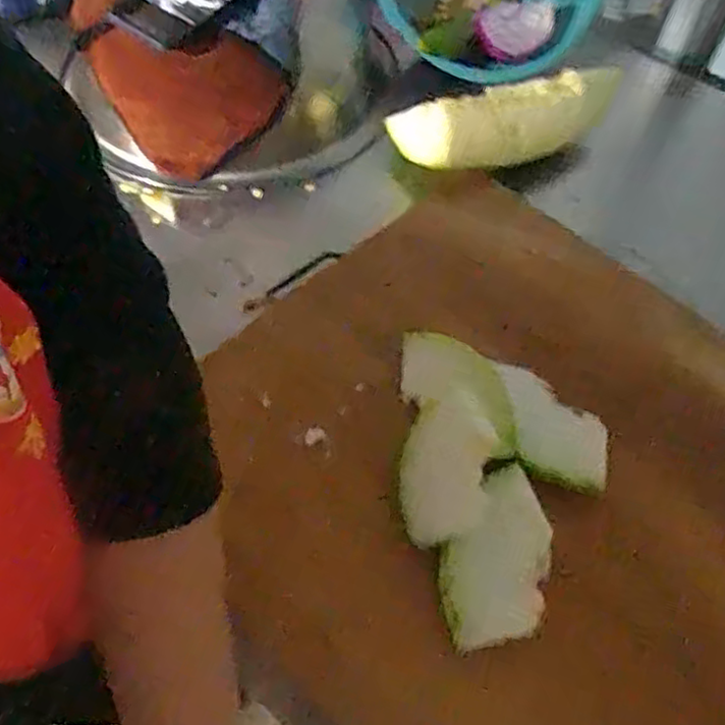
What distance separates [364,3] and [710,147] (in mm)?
464

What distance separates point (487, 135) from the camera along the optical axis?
2.179ft

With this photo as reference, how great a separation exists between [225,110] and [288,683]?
0.512 metres

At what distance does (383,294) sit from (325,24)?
1.125 feet

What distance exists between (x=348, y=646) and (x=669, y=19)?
34.84 inches

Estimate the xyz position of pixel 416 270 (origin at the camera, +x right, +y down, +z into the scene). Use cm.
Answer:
(4.9, -8.4, 62.0)

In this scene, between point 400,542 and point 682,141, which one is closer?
point 400,542

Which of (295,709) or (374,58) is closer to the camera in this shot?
(295,709)

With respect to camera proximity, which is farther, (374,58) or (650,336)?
(374,58)

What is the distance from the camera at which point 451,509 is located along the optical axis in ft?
1.510

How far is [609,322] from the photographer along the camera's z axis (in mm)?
574

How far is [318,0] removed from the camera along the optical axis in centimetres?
73.8

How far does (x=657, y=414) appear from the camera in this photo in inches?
20.94

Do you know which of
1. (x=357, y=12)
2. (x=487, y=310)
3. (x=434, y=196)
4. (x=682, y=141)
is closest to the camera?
(x=487, y=310)

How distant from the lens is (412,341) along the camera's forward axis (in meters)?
0.543

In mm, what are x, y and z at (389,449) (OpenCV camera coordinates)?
(20, 64, 502)

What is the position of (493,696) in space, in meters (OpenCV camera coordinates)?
(0.080, 0.204, 0.417)

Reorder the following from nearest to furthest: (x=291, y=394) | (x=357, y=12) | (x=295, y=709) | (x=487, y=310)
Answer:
(x=295, y=709)
(x=291, y=394)
(x=487, y=310)
(x=357, y=12)

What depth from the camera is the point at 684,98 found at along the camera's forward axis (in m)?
0.829

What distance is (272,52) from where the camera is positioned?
2.094ft

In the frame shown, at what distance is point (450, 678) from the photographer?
16.62 inches

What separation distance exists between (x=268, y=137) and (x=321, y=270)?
15.3 centimetres

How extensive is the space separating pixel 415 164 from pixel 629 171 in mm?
398
